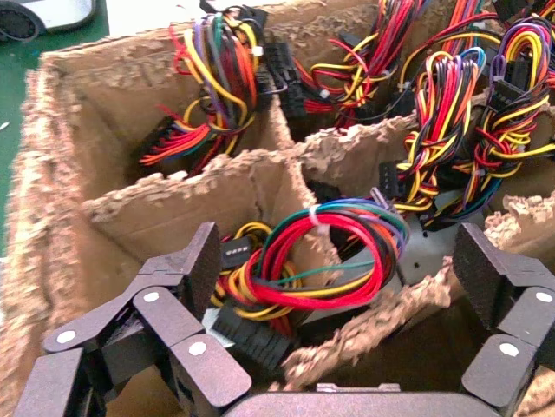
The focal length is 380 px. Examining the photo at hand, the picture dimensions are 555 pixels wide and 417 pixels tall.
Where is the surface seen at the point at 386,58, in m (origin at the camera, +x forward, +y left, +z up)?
(0.231, -0.068, 0.094)

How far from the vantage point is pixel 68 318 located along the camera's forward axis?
0.570 feet

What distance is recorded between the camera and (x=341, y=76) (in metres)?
0.24

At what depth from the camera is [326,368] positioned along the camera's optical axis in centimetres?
15.4

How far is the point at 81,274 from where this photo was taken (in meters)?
0.19

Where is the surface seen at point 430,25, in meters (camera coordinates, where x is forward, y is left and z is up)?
(0.238, -0.100, 0.119)

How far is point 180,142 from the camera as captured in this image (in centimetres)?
24.7

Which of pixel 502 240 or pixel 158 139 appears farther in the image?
pixel 158 139

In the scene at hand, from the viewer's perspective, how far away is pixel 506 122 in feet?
0.65

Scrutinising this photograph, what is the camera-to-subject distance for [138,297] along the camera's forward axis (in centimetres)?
10.3

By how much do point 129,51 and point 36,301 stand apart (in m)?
0.15

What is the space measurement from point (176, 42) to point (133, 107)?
5.9cm

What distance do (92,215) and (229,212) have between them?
71mm

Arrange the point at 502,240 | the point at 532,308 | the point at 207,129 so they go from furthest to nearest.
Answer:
the point at 207,129 > the point at 502,240 > the point at 532,308

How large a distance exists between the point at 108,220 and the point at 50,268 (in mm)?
41

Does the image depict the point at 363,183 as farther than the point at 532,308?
Yes

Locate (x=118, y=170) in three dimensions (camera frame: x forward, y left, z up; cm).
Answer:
(27.1, 10.9, 2.6)

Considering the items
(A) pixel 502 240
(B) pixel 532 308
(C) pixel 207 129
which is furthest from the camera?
(C) pixel 207 129

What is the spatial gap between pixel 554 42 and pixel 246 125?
0.618 feet

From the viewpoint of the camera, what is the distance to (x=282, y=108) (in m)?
0.23

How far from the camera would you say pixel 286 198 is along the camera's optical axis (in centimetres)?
20.2

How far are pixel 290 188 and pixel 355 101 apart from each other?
0.09 metres

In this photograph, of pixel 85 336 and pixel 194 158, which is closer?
pixel 85 336
